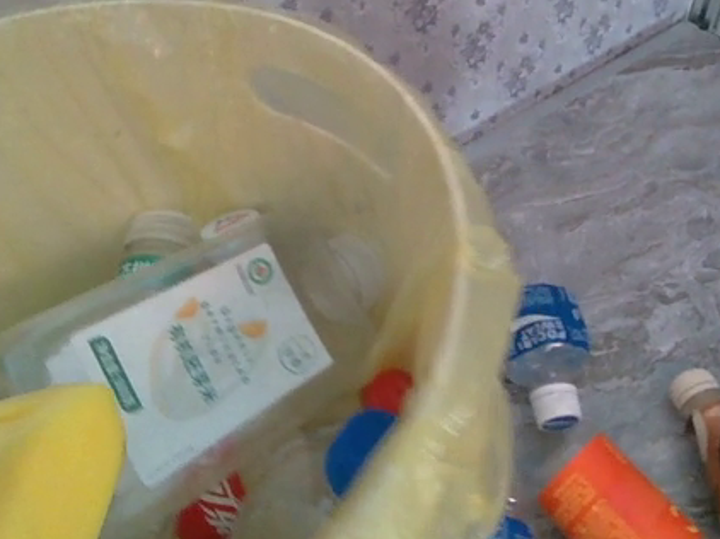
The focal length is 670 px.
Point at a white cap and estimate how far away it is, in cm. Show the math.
Position in the image: (555, 401)
Endpoints: (535, 412), (580, 400)
Apparent span = √((580 - 535)² + (412 - 400)²) = 47 px
True span ≈ 3.0 cm
Distance = focal length × true span / apparent span = 670 × 3.0 / 47 = 42.8 cm
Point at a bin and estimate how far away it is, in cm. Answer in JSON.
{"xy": [40, 127], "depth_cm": 30.4}
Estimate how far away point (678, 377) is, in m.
0.460
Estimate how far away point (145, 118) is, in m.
0.319
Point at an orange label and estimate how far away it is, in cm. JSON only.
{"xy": [635, 536], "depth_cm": 36.1}
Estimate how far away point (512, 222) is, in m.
0.585
